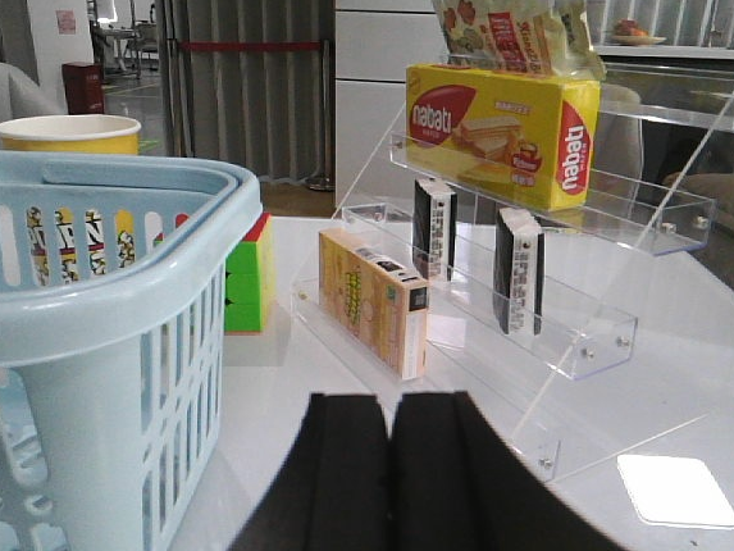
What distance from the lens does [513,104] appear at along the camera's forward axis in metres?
0.466

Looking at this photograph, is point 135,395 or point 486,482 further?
point 135,395

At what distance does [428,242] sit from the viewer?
1.649ft

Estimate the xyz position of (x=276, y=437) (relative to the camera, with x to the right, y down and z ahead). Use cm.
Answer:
(-6.3, 11.2, 44.1)

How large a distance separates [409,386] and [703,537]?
221mm

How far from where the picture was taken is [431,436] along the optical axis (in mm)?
101

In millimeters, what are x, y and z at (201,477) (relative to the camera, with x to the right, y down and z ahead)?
(-103, 126, 400)

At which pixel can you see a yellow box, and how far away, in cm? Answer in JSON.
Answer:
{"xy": [373, 297], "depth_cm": 51.8}

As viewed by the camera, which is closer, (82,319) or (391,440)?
(391,440)

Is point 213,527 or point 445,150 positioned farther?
point 445,150

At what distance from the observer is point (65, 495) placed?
0.827 ft

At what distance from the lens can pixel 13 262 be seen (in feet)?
1.376

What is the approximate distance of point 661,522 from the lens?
37.5 cm

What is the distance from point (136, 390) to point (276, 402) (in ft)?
0.769

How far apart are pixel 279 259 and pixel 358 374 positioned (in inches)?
10.71

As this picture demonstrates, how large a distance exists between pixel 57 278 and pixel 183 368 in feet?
0.532

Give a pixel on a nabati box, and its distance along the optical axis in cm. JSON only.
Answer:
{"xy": [497, 119], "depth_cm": 48.4}

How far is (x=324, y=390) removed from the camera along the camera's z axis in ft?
1.638

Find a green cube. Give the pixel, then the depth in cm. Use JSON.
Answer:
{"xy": [244, 285], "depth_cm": 56.3}

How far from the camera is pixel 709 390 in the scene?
51.0 centimetres
